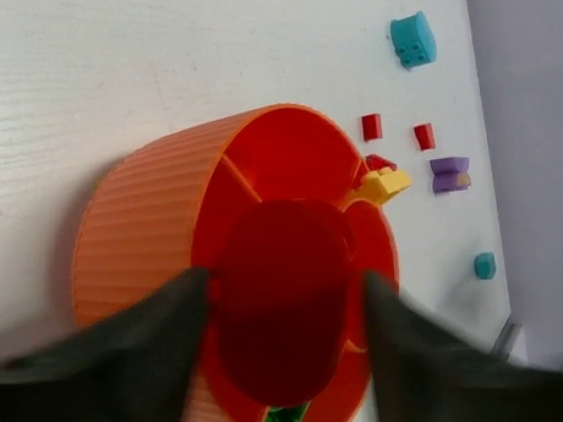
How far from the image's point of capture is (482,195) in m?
0.80

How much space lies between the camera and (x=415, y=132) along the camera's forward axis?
57.7 cm

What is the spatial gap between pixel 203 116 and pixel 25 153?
11.2 centimetres

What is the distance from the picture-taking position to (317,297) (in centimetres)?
13.8

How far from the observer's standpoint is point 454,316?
0.64 metres

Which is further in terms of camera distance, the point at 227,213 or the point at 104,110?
the point at 104,110

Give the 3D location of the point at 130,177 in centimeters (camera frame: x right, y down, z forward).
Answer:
(-6.0, -1.3, 19.3)

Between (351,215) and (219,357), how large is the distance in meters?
0.08

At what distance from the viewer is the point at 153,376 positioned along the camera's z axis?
0.342ft

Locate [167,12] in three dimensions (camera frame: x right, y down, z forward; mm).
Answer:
(-65, -114, 279)

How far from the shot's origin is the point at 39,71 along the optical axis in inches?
8.54

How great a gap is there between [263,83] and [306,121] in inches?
5.33

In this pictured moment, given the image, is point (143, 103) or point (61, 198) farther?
point (143, 103)

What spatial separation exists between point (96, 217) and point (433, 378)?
16.0 centimetres

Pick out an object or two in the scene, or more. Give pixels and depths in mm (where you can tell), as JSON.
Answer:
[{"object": "yellow lego", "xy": [382, 182], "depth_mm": 226}, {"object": "bowl", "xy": [141, 233], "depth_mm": 167}, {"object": "green lego", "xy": [283, 421], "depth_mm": 203}, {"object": "darker raised ring", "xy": [283, 280]}]

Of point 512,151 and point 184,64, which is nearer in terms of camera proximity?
point 184,64

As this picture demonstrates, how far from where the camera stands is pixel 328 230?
13.8 centimetres

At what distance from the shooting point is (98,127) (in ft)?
0.78
